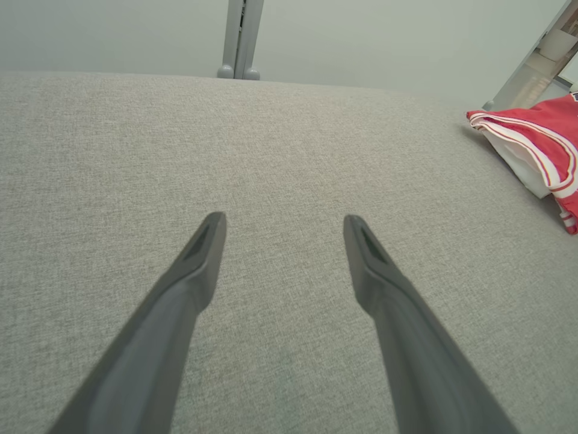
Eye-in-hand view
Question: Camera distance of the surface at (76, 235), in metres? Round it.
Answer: About 0.17 m.

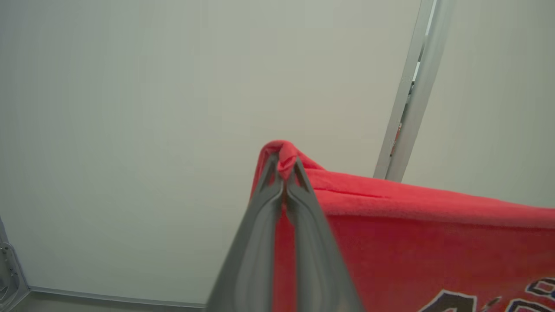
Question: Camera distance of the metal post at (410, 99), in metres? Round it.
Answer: About 0.46 m.

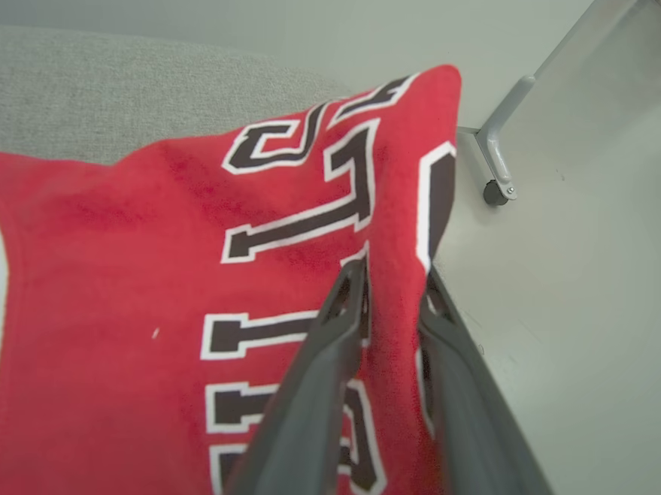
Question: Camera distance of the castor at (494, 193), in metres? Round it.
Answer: About 0.86 m.

